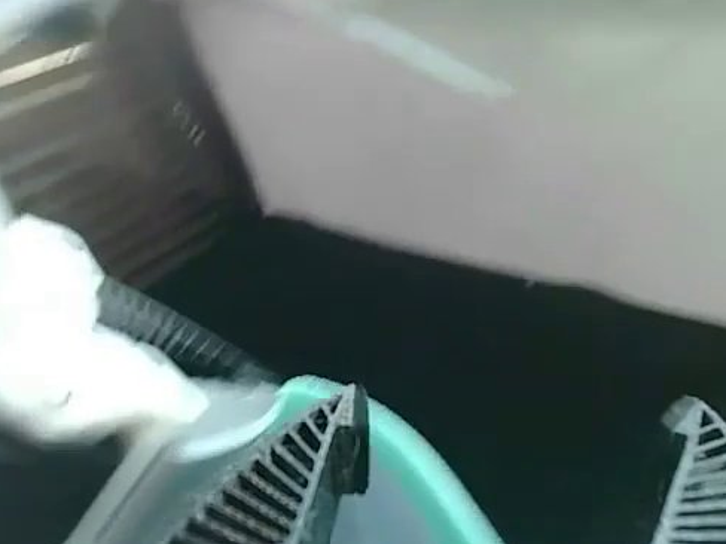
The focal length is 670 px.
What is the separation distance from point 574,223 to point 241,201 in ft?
1.21

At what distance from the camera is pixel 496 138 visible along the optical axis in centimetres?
46.5

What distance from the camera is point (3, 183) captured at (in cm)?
55.8

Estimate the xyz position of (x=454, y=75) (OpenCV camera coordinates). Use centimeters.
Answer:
(6.2, -13.3, 45.8)

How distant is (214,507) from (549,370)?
40.7cm

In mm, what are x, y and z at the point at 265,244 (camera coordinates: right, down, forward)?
(-100, -28, 703)

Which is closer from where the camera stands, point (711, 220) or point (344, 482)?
point (344, 482)

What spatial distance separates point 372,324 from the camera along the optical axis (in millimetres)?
565

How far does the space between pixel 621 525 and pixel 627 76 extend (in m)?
0.26

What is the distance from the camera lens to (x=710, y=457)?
0.325ft

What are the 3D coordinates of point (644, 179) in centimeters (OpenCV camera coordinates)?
(17.5, -5.8, 40.8)

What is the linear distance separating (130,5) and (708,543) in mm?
615

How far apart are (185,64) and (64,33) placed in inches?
3.96

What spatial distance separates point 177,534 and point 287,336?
1.614ft

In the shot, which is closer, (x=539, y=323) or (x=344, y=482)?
(x=344, y=482)

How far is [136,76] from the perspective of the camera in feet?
2.02

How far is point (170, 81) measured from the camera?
24.88 inches

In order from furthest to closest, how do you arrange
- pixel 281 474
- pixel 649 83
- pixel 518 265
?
pixel 518 265, pixel 649 83, pixel 281 474

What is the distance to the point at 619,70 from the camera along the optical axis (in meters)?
0.38

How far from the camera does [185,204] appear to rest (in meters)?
0.69

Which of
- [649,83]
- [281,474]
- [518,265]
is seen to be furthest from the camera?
[518,265]

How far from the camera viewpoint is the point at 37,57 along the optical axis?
55.6 cm
